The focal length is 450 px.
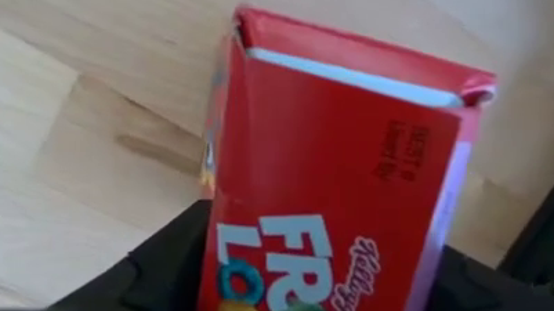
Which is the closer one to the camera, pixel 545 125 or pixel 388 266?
pixel 388 266

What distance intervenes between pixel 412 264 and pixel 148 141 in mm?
136

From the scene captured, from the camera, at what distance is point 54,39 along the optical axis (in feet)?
0.531

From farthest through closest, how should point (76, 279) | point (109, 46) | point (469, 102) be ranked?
point (76, 279), point (109, 46), point (469, 102)

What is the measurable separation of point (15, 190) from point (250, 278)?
0.149 meters

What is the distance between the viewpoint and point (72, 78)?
0.547 ft

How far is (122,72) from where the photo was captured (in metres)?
0.170

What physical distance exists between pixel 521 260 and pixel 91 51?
0.686 ft

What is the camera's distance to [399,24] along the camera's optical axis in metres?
0.186

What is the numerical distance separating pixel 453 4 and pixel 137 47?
130mm

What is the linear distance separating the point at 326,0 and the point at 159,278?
142 millimetres

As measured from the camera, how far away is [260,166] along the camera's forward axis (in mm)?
60

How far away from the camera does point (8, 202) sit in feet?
0.570

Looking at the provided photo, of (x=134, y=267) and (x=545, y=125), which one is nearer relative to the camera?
(x=134, y=267)

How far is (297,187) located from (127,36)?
0.431 ft

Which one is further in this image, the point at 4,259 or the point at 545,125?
the point at 545,125

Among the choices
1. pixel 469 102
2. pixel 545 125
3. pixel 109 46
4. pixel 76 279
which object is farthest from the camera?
pixel 545 125

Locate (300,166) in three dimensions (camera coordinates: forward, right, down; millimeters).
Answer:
(60, 3, 1)

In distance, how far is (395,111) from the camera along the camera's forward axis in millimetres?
59

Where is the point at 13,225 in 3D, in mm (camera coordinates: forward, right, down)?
(176, -108, 29)

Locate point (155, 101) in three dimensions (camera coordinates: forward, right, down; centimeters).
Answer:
(17.5, -4.8, -2.1)

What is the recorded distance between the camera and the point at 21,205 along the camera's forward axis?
175mm

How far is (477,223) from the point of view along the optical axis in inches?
8.55
